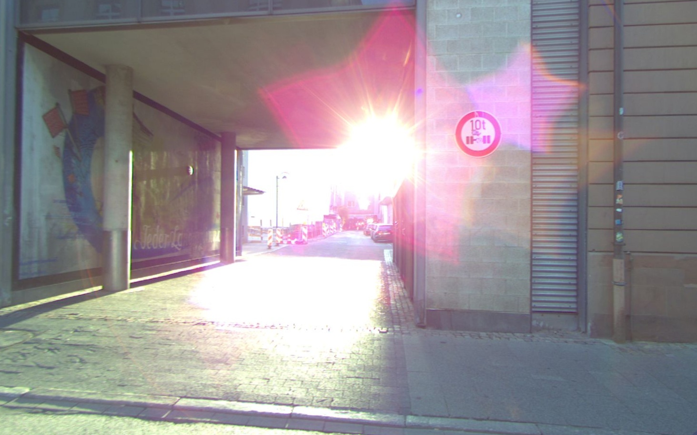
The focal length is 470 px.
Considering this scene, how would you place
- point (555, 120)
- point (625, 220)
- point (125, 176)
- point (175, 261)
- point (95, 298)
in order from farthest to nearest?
point (175, 261), point (125, 176), point (95, 298), point (555, 120), point (625, 220)

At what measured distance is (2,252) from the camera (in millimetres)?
6785

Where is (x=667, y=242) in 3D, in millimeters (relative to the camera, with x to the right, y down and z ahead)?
(3862, 298, 6061)

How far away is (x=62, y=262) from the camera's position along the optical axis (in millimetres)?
8133

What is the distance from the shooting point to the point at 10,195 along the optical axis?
6.88 m

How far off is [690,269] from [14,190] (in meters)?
9.34

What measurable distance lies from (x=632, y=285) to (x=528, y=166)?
1.83 m

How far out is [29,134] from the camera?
23.9ft

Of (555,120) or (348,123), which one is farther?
(348,123)

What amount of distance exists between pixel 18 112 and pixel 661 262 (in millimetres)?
9238

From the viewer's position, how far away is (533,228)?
6224 mm

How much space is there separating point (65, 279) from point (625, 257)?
871cm

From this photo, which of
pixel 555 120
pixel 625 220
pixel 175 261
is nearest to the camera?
pixel 625 220

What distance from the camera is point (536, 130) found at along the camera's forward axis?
6.40m

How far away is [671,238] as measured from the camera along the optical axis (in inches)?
238

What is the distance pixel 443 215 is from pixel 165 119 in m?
8.80

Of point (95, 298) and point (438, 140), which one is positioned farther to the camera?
point (95, 298)

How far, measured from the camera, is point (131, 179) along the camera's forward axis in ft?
29.6

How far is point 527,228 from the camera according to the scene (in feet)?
20.3

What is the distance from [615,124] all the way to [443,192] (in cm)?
219

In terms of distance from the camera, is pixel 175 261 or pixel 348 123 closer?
pixel 175 261

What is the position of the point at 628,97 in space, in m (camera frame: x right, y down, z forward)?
(3.43, -1.42, 6.09)

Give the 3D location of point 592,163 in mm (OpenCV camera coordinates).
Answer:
(3020, -642, 6111)
